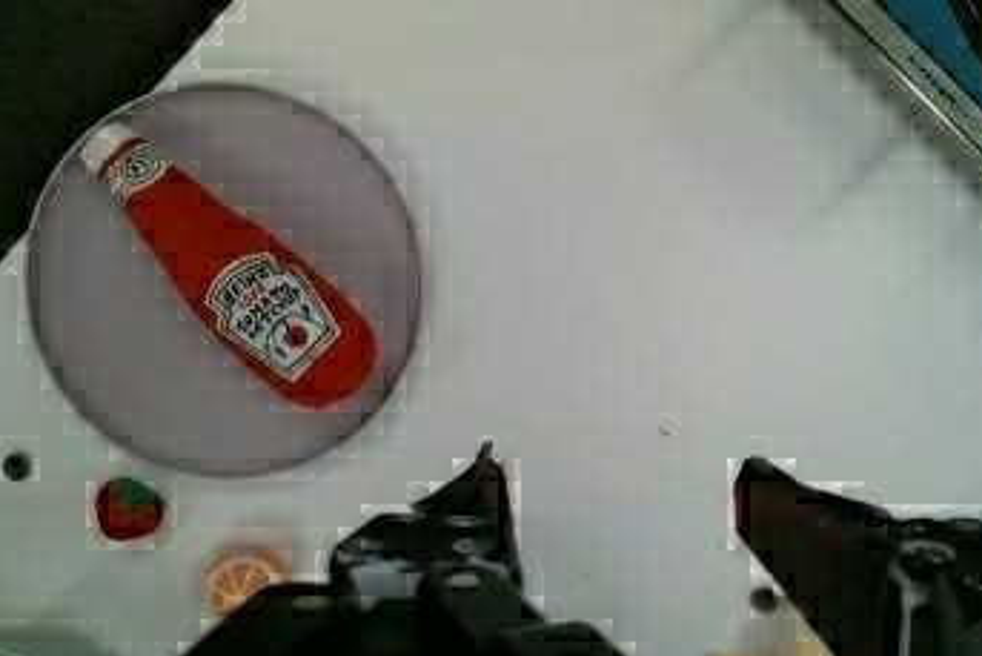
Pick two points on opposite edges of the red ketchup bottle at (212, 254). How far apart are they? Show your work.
Real span ≈ 22.0 cm
Edges: (90, 142), (356, 386)
Span in pixels = √((356 − 90)² + (386 − 142)²) = 361 px
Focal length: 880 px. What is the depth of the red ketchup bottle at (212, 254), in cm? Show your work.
Distance = focal length × real span / span in pixels = 880 × 22.0 / 361 = 53.6 cm
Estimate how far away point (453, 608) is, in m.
0.11
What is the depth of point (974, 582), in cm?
10.8
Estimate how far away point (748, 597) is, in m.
0.60
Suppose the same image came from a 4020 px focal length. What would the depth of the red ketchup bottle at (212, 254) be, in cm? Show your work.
Distance = focal length × real span / span in pixels = 4020 × 22.0 / 361 = 245.0 cm
